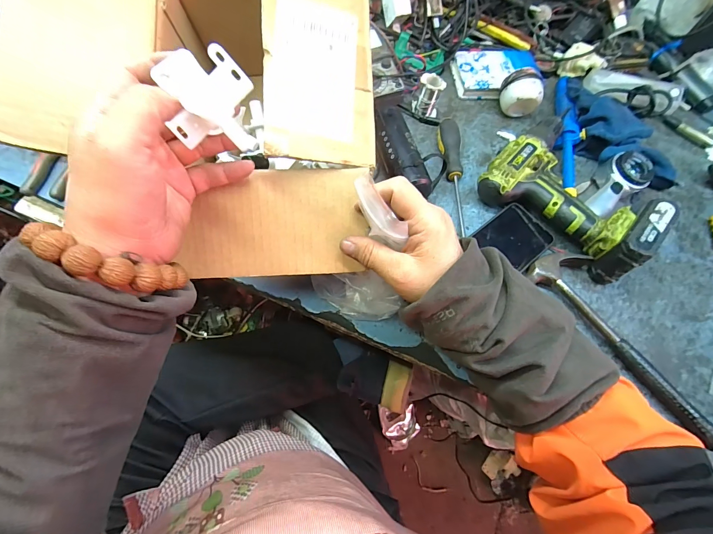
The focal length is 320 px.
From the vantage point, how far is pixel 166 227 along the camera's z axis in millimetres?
234

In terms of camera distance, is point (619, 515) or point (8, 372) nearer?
point (8, 372)

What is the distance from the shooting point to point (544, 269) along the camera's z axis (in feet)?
1.317

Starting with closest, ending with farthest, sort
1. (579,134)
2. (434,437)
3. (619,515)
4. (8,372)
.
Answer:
1. (8,372)
2. (619,515)
3. (579,134)
4. (434,437)

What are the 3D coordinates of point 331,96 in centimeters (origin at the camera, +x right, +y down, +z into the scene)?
(-2.3, -15.8, 30.0)

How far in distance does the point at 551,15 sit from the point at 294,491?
0.896m

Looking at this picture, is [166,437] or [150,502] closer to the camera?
[150,502]

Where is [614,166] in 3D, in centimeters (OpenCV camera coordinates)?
(37.2, -14.6, 46.9)

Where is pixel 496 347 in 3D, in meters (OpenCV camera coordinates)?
(0.119, 0.068, 0.275)

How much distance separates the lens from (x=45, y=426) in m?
0.195

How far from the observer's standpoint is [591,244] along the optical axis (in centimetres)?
40.2

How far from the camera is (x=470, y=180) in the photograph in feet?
1.607

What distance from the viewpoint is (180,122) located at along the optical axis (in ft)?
0.770

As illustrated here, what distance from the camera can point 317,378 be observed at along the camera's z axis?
0.529 meters

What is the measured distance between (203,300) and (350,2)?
1.093 m

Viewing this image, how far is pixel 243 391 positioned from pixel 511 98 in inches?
25.23

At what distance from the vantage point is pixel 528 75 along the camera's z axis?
507 millimetres

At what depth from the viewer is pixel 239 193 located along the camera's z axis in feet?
0.974

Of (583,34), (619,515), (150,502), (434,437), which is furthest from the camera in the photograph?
(434,437)

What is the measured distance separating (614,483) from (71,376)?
399mm

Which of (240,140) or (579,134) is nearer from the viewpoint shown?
(240,140)

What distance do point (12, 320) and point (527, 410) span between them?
36.7 cm

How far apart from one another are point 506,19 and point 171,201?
749mm
